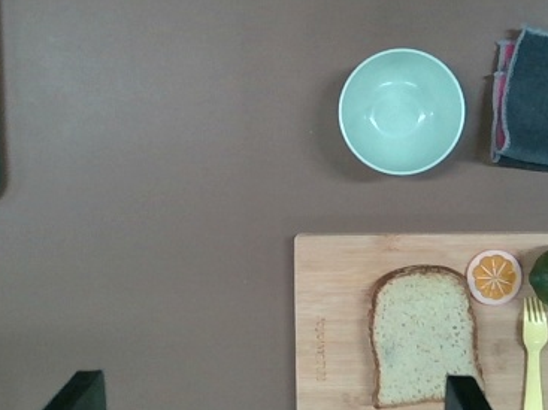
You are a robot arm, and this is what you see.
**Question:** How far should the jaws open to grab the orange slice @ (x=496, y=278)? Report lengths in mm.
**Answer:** about 56 mm

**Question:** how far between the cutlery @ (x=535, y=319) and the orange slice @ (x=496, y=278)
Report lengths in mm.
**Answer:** about 57 mm

